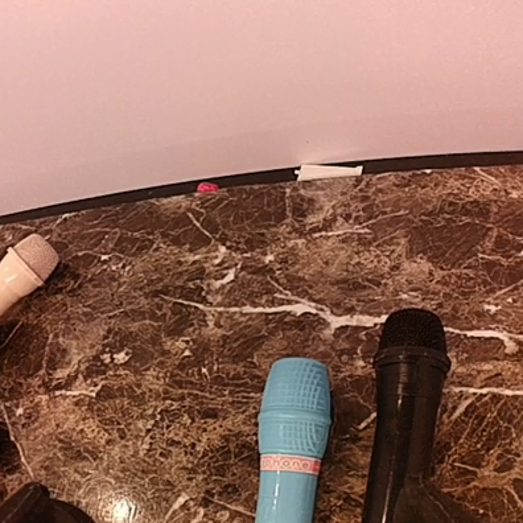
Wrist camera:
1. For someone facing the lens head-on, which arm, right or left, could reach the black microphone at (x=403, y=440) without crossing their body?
left
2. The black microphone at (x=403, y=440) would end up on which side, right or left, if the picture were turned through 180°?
left
